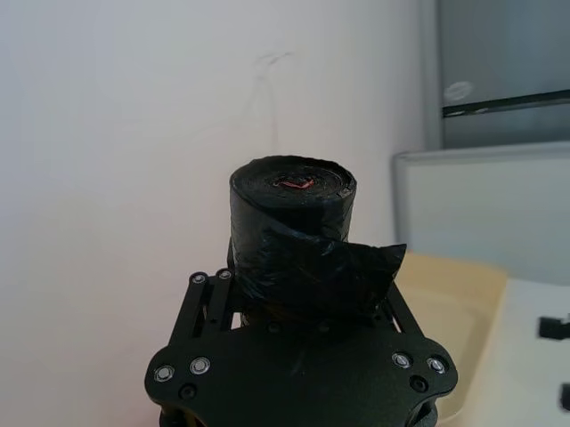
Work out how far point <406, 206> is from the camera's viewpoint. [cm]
88.6 centimetres

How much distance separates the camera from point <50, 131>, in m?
0.322 metres

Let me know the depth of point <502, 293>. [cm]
50.7 centimetres

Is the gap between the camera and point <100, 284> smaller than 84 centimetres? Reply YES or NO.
YES

